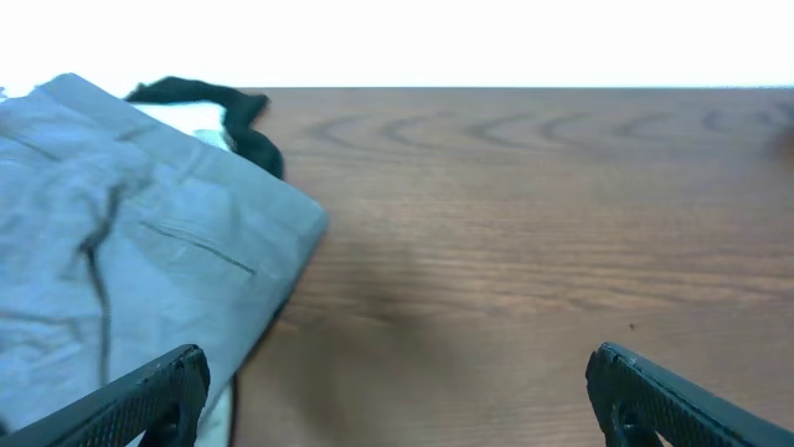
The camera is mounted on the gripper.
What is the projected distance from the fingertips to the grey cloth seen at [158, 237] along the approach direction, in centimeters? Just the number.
22.5
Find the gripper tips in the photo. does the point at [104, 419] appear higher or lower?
lower
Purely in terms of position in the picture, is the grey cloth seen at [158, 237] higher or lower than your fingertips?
higher
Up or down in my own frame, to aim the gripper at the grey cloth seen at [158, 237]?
down
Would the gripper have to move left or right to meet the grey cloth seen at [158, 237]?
left
